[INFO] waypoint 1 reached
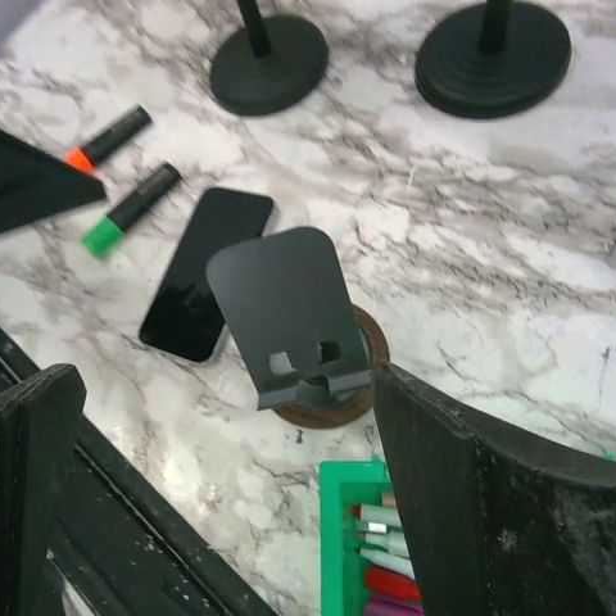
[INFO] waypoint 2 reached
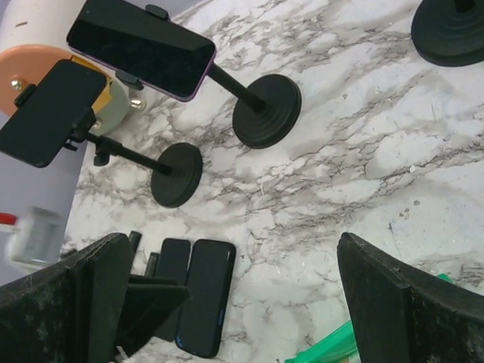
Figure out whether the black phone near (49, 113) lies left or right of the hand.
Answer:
Left.
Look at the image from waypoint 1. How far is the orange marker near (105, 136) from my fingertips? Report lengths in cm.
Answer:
40.4 centimeters.
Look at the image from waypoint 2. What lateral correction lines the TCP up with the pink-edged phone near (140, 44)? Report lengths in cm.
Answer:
10.2 centimeters to the left.
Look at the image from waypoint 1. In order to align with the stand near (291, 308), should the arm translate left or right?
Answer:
Right.
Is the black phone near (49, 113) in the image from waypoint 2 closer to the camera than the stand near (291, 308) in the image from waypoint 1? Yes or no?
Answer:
No.
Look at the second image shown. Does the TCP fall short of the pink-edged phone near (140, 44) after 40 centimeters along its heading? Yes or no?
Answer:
No.
